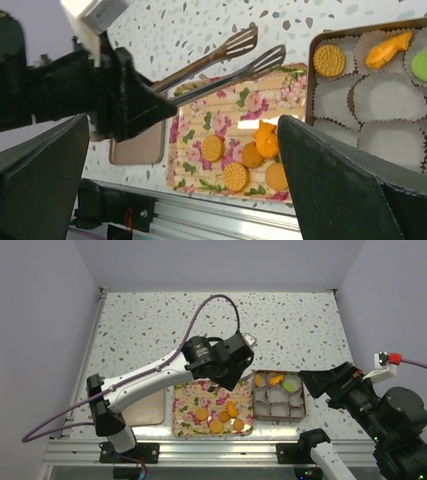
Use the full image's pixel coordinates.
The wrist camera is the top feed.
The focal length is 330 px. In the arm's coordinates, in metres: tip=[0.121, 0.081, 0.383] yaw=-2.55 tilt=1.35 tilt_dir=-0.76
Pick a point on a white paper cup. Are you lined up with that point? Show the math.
White paper cup: pixel (379, 100)
Spot straight below the gripper: (394, 180)
Gap right in the image ≈ 0.008 m (measured parallel to the ground, though from here the point appears left of the landing spot)
Gap up in the image ≈ 0.098 m
Image right, in the arm's axes = (cos(yaw), sin(yaw)) = (cos(-2.55), sin(-2.55)) = (-0.830, -0.558)
Image up, in the arm's axes = (-sin(yaw), cos(yaw)) = (0.558, -0.830)
Move = gap right × image right + gap up × image up = 0.008 × (-0.830, -0.558) + 0.098 × (0.558, -0.830) = (0.048, -0.086) m
Target = tip + move = (0.121, 0.081) + (0.048, -0.086) = (0.169, -0.005) m
Distance to move = √(0.048² + (-0.086)²) = 0.098 m
Lined up (within 0.02 m)? 0.098 ≥ 0.02, so no
